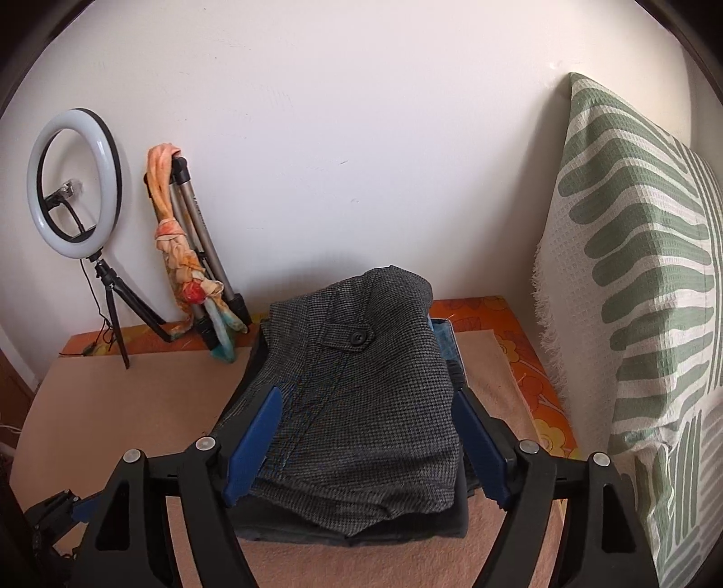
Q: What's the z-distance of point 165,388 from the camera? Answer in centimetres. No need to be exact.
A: About 34 centimetres
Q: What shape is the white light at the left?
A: A ring
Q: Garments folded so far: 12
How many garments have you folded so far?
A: I have folded 12 garments so far.
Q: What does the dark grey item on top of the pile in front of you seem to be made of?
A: Woven fabric
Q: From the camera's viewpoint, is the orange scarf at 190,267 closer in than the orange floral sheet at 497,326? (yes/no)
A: Yes
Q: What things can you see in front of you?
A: Ring light on a tripod, folded clothes, tied colourful scarf, folded metal legs, green-and-white patterned fabric
